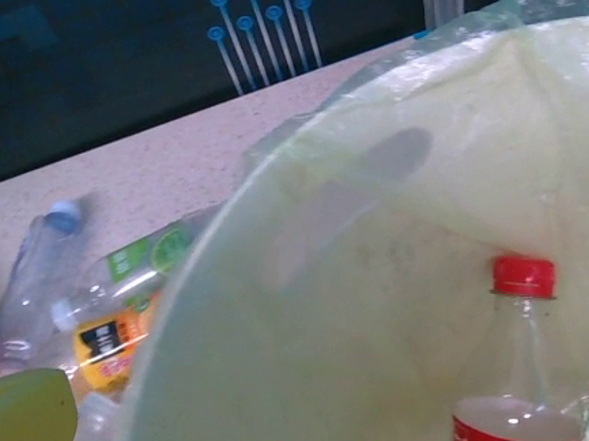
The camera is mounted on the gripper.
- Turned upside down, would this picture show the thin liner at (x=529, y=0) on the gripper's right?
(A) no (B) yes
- A
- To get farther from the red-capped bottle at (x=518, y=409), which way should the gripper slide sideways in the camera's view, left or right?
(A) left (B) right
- A
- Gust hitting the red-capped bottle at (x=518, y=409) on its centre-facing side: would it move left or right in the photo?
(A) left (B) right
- B
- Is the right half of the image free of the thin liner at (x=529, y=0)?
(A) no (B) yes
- A
